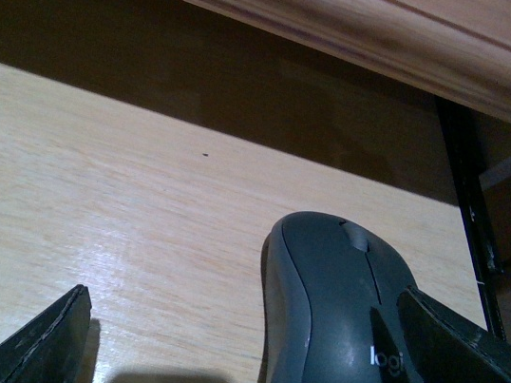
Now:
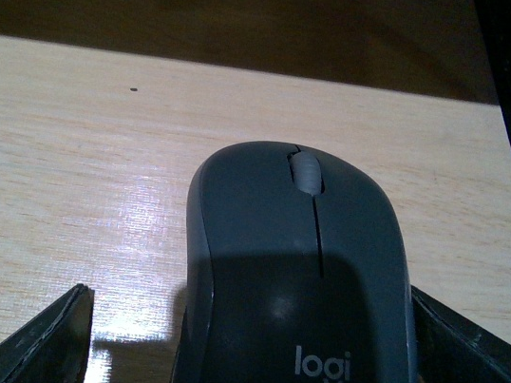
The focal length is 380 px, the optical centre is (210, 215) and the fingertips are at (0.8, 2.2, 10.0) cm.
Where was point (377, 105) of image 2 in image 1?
[376, 194]
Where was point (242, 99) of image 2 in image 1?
[281, 174]
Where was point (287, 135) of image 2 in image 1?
[314, 205]
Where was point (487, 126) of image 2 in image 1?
[451, 222]
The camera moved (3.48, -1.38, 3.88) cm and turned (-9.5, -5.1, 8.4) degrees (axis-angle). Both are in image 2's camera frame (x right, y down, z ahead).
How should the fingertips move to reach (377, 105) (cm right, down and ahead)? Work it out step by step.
In image 1: (376, 194)
Lens distortion: small
Corrected for the turn = (376, 194) rotated by (9.5, 5.1, -8.4) degrees = (414, 99)
Disparity in x = 414 - 377 = 37 px
Pixels from centre = 414 - 210 = 204 px
Depth = (focal length * move right - pixels from centre * move ahead) / disparity = (380 * 3.48 - 204 * 3.88) / 37 = (1322.4 - 791.52) / 37 = 530.88 / 37 = 14.3 cm
Right of the camera = (x - centre x) * depth / focal length = (377 - 210) * 14.3 / 380 = 6.3 cm
Down from the camera = (y - centre y) * depth / focal length = (105 - 215) * 14.3 / 380 = -4.1 cm
Offset = (right, down, depth) - fingertips = (6.3, -4.1, 14.3) - (0.8, 2.2, 10.0) = (5.5, -6.3, 4.3) cm
Between the fingers? no
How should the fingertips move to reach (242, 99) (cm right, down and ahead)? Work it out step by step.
In image 1: (281, 174)
Lens distortion: small
Corrected for the turn = (281, 174) rotated by (9.5, 5.1, -8.4) degrees = (308, 94)
Disparity in x = 308 - 242 = 66 px
Pixels from centre = 308 - 210 = 98 px
Depth = (focal length * move right - pixels from centre * move ahead) / disparity = (380 * 3.48 - 98 * 3.88) / 66 = (1322.4 - 380.24) / 66 = 942.16 / 66 = 14.3 cm
Right of the camera = (x - centre x) * depth / focal length = (242 - 210) * 14.3 / 380 = 1.2 cm
Down from the camera = (y - centre y) * depth / focal length = (99 - 215) * 14.3 / 380 = -4.4 cm
Offset = (right, down, depth) - fingertips = (1.2, -4.4, 14.3) - (0.8, 2.2, 10.0) = (0.4, -6.6, 4.3) cm
Between the fingers? no
